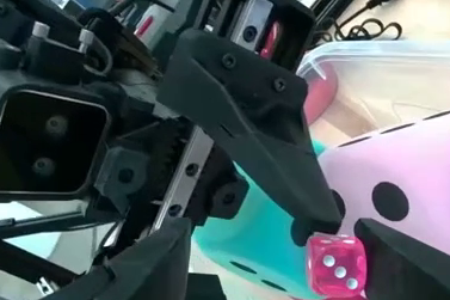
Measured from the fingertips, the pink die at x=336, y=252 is 0.02 m away.
